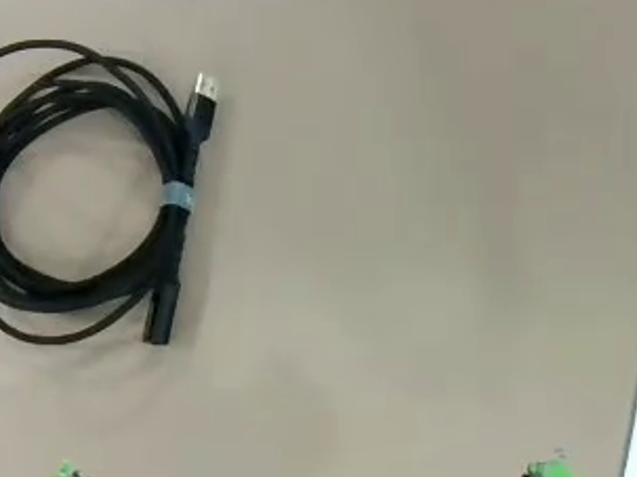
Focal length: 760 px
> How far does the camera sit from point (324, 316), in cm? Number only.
35.6
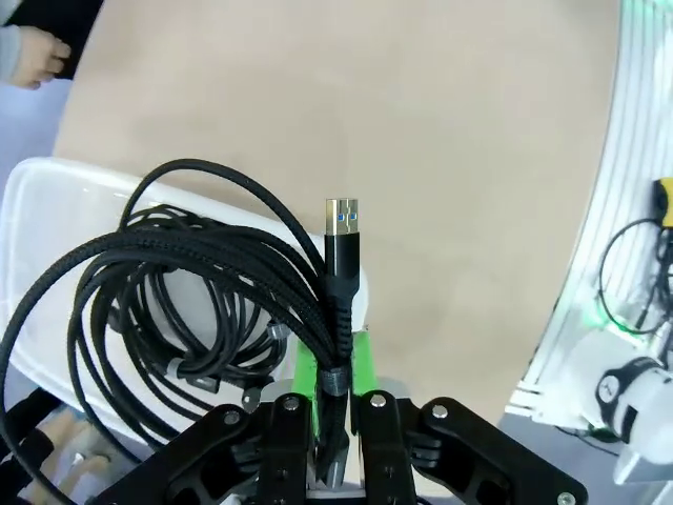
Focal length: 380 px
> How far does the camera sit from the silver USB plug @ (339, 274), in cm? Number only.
12.6
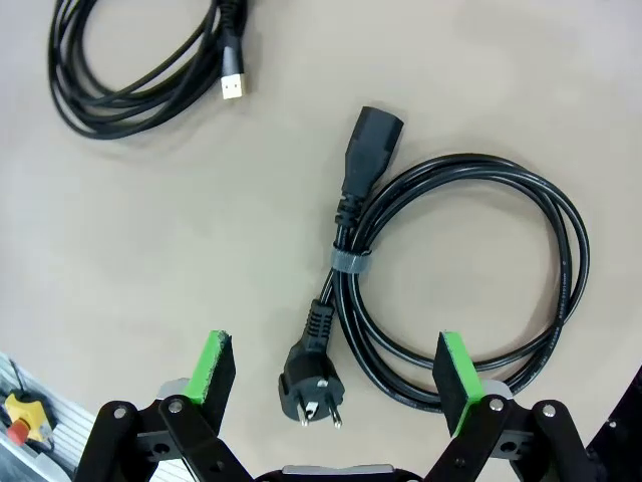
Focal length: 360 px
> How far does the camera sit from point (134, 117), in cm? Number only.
19.7
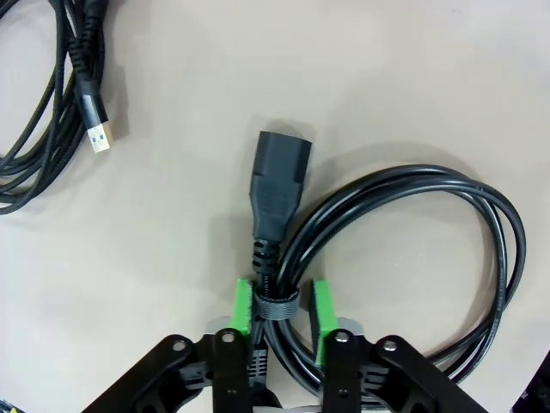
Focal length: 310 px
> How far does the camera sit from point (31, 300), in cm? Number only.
16.6
